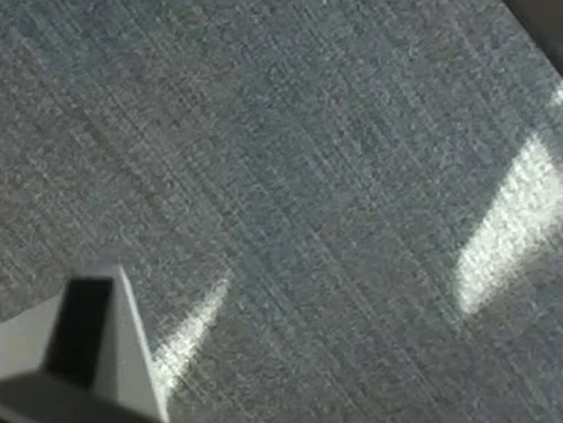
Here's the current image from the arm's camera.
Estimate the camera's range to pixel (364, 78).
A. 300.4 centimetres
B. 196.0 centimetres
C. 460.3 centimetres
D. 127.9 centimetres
D
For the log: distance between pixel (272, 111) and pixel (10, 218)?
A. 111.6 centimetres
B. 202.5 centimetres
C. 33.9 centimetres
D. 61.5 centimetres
C
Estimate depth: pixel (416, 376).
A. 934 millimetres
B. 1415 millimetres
B
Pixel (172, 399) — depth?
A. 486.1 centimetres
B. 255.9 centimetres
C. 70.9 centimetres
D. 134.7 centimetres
D
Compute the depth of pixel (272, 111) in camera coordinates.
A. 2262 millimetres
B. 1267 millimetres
B
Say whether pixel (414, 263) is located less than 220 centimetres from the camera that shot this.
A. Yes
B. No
A
